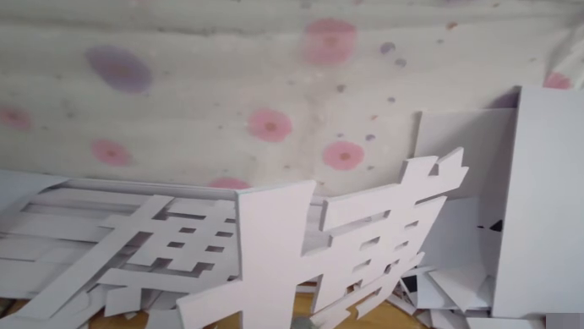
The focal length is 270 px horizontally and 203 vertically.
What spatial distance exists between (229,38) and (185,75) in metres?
0.104

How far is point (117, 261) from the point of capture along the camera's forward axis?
426 millimetres

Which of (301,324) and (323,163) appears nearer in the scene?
(301,324)

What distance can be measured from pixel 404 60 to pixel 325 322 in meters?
0.446

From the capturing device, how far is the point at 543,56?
1.142 feet

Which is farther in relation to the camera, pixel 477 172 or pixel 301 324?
pixel 477 172

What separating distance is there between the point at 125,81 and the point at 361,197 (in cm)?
48.7

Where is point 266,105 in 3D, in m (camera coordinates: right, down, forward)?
(-0.038, -0.125, 0.469)

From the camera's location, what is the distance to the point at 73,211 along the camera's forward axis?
1.715 ft

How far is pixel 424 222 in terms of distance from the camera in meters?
0.261

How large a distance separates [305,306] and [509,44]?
489 millimetres

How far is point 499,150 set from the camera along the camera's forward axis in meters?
0.423

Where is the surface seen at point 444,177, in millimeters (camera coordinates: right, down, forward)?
(141, 16, 232)

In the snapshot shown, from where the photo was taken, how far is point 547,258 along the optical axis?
31.1 centimetres

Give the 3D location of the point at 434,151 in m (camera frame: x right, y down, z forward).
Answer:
(0.248, -0.030, 0.444)

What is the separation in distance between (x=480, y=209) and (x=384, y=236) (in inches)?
14.44

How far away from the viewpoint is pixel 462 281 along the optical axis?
35.1 cm

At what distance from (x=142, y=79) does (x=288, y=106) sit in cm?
23.6

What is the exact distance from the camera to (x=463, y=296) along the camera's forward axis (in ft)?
1.075

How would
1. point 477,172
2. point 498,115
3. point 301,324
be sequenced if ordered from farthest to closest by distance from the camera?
point 477,172
point 498,115
point 301,324

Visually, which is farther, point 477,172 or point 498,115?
point 477,172

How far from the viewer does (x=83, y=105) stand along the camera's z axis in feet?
1.741

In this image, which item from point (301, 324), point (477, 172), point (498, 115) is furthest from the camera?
point (477, 172)
